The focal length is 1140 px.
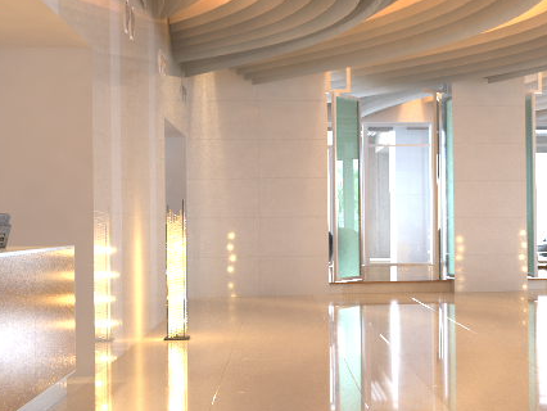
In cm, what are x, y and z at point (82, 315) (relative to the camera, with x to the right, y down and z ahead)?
(-149, 87, 930)

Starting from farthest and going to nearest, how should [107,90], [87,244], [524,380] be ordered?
[107,90] > [87,244] > [524,380]

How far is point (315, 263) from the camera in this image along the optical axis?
62.8 feet

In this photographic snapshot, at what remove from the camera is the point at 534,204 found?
19143 mm

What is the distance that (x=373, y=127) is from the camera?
87.2ft

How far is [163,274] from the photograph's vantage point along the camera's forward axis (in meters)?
14.8

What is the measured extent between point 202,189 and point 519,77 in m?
5.62

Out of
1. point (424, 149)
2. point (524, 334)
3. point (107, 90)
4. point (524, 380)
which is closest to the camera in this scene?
point (524, 380)

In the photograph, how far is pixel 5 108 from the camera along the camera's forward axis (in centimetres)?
934

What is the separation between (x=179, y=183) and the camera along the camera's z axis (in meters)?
18.6

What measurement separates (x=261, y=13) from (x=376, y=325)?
407 cm

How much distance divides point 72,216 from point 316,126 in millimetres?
10222

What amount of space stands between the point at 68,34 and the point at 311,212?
10771mm

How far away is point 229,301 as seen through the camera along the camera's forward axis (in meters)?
18.0

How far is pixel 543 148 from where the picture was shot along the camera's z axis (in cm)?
2655

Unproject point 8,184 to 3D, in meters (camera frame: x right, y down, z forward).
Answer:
(-2.06, -0.16, 9.32)

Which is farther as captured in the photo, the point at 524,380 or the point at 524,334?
the point at 524,334

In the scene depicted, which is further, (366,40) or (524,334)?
(366,40)

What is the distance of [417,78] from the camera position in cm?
1915

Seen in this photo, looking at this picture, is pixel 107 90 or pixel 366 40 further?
pixel 366 40

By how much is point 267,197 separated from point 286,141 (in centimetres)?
98

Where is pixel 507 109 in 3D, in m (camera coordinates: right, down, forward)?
(3.93, -1.62, 18.89)

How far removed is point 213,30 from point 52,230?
21.5 feet
